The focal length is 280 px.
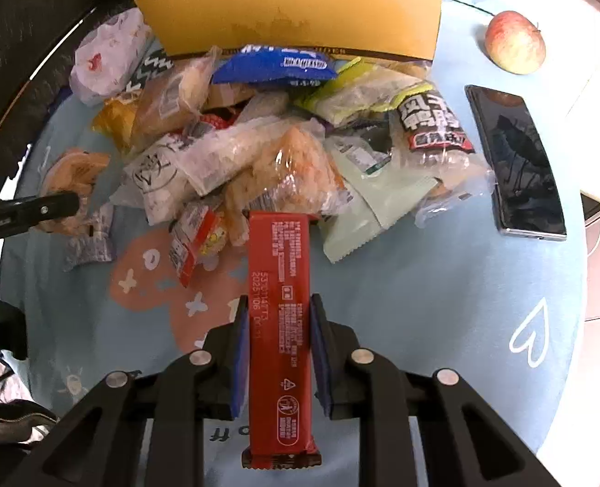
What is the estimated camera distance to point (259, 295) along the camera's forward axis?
110mm

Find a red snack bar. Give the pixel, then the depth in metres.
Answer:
(281, 327), 0.106 metres

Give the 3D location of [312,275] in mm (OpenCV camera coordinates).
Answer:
(9, 22, 193)

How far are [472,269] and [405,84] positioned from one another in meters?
0.136

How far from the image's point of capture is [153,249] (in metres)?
0.219

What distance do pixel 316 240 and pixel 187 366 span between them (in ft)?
0.466

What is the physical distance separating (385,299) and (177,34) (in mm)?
352

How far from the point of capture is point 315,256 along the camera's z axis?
196 millimetres

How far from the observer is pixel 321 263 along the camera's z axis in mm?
194

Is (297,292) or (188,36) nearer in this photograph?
(297,292)

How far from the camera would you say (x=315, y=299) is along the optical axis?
4.38 inches

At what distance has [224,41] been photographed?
0.252m

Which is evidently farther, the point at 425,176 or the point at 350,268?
the point at 350,268

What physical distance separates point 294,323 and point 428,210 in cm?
12.4

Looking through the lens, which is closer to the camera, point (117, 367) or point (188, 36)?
point (117, 367)

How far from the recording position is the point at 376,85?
0.171m

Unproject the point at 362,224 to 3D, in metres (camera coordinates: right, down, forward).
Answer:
(0.038, -0.011, 0.170)

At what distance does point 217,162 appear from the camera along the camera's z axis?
15.4cm
